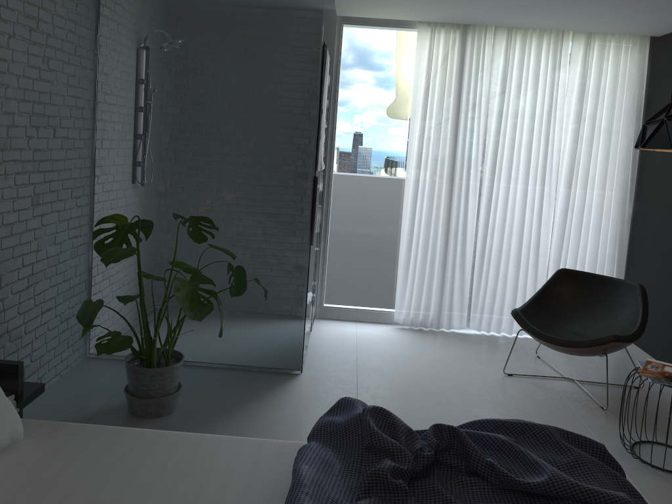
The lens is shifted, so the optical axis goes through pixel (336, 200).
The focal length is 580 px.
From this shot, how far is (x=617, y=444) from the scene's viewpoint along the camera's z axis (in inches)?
122

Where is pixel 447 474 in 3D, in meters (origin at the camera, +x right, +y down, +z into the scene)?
(0.33, 0.82, 1.73)

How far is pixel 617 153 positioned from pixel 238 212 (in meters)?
3.06

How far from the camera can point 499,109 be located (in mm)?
4606

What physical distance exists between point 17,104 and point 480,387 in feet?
10.2

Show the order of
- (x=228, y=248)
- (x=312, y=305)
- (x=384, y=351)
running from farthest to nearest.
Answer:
(x=312, y=305) > (x=384, y=351) > (x=228, y=248)

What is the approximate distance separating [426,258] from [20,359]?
298 cm

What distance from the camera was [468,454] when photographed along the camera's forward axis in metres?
1.71

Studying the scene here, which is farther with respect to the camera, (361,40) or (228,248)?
(361,40)

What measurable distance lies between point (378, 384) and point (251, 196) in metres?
1.43

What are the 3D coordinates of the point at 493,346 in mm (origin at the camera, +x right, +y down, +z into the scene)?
(1224, 1142, 4516)

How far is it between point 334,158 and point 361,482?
3.44 m

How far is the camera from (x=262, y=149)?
11.8 ft

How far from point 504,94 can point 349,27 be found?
1.36 meters

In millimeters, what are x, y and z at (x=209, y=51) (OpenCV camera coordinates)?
(-775, -912, 3554)

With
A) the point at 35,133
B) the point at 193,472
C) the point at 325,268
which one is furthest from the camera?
the point at 325,268

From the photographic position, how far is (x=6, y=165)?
8.98 ft

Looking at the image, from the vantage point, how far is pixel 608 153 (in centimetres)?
460

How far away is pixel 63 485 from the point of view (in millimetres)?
1697

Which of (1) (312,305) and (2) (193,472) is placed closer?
(2) (193,472)

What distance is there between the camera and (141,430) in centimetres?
204

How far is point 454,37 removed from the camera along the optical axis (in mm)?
4591
